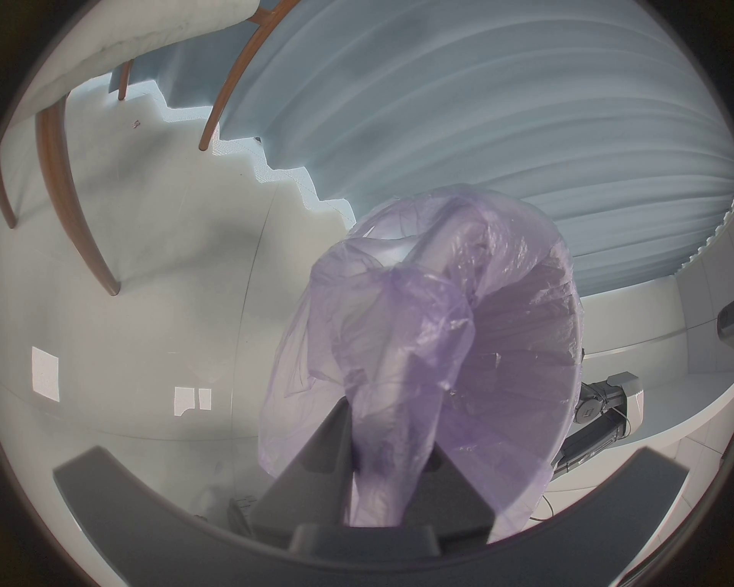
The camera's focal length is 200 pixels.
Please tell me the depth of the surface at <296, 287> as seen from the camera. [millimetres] 596 millimetres.
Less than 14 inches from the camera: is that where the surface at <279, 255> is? No.
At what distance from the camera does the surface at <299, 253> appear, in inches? 24.8 inches.
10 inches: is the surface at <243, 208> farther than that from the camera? Yes.
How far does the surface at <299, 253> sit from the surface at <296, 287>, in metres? 0.119 metres.
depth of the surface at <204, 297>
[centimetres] 37.0 centimetres.
